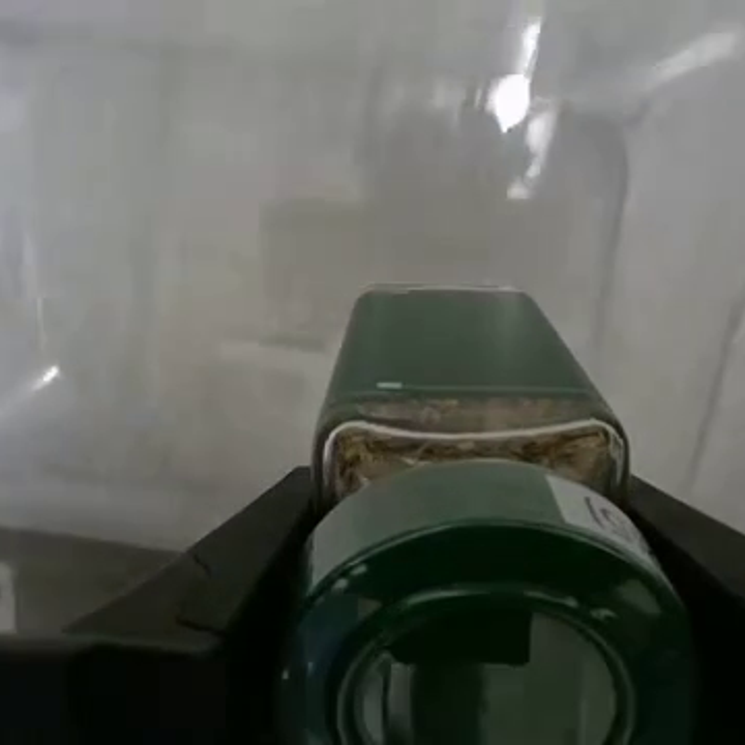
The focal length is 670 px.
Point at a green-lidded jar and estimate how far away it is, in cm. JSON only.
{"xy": [495, 630], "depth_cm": 6.5}
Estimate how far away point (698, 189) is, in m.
0.209
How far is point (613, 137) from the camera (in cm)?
20.4
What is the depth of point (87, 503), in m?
0.241
